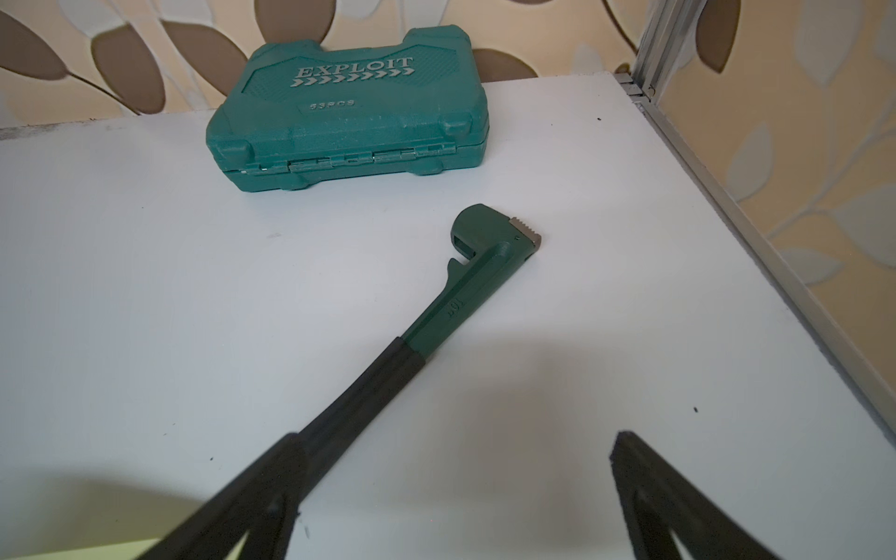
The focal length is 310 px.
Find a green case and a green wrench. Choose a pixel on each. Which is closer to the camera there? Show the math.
Green case: at (349, 111), depth ≈ 27.3 cm
Green wrench: at (465, 290), depth ≈ 22.1 cm
Depths: 22.1 < 27.3
Closer: green wrench
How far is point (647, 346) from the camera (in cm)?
20.3
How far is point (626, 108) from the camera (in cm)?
36.3
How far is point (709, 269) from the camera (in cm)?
23.7
